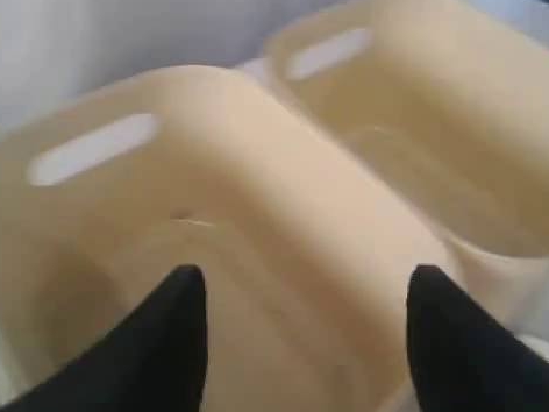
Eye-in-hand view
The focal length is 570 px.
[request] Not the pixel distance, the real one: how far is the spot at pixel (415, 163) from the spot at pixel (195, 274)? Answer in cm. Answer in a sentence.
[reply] The direct distance between the spot at pixel (415, 163) and the spot at pixel (195, 274) works out to 44.3 cm.
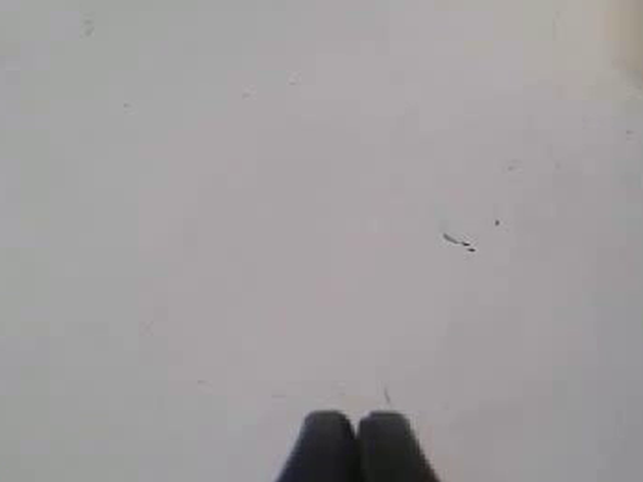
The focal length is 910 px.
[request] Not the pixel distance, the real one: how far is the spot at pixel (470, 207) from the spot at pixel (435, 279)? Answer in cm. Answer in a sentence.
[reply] The direct distance between the spot at pixel (470, 207) and the spot at pixel (435, 279) works out to 2.4 cm.
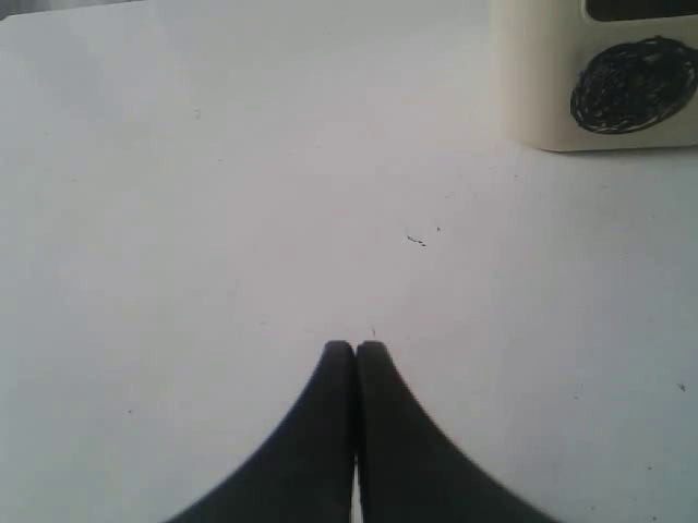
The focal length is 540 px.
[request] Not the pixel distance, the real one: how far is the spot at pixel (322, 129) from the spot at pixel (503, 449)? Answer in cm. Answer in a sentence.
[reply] The direct distance between the spot at pixel (322, 129) and the spot at pixel (503, 449) works out to 18.0 cm.
